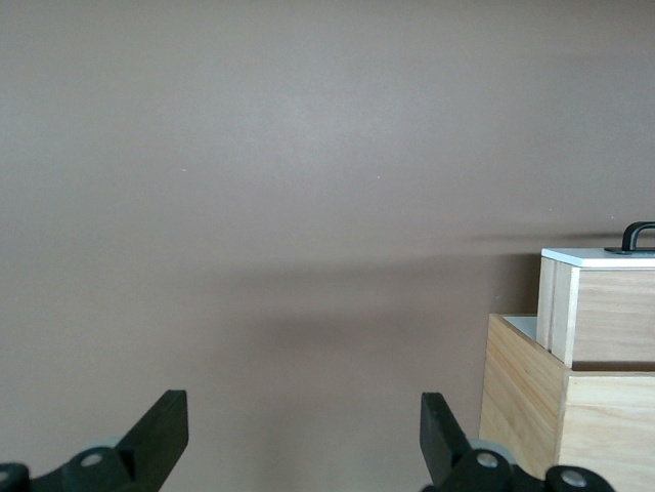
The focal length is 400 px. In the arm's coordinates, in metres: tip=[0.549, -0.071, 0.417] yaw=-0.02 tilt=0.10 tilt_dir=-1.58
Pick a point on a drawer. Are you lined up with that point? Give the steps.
Drawer: at (604, 308)
Going straight down, the gripper lands at: (323, 236)
Offset right in the picture ≈ 0.311 m
Offset up in the picture ≈ -0.059 m
Picture right, in the arm's axes = (cos(yaw), sin(yaw)) = (cos(-0.02), sin(-0.02)) = (1.000, -0.020)
Picture up, in the arm's axes = (-sin(yaw), cos(yaw)) = (0.020, 1.000)
Move = offset right · picture right + offset up · picture up = 0.311 · (1.000, -0.020) + (-0.059) · (0.020, 1.000) = (0.310, -0.065) m
New position = tip + move = (0.549, -0.071) + (0.310, -0.065) = (0.859, -0.136) m
Distance to move = √(0.310² + (-0.065)²) = 0.317 m
Lined up (within 0.02 m)? 0.317 ≥ 0.02, so no
